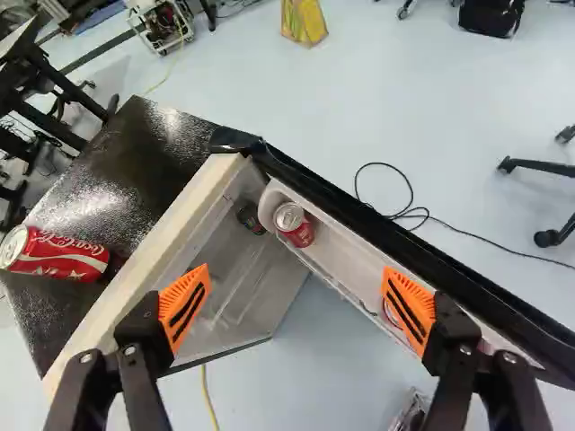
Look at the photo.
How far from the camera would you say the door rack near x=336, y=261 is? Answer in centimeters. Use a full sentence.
The door rack near x=336, y=261 has a depth from the camera of 38.2 centimeters.
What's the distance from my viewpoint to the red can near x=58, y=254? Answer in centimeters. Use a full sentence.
In this image, the depth of the red can near x=58, y=254 is roughly 28.8 centimeters.
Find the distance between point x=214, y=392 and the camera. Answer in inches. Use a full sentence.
In this image, the depth of point x=214, y=392 is roughly 36.7 inches.
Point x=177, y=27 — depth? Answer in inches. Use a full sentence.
Measured from the camera, point x=177, y=27 is 83.7 inches away.
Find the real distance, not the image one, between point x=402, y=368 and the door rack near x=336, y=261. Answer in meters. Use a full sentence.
distance from point x=402, y=368 to the door rack near x=336, y=261 is roughly 0.740 meters
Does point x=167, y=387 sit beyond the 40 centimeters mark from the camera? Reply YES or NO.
YES
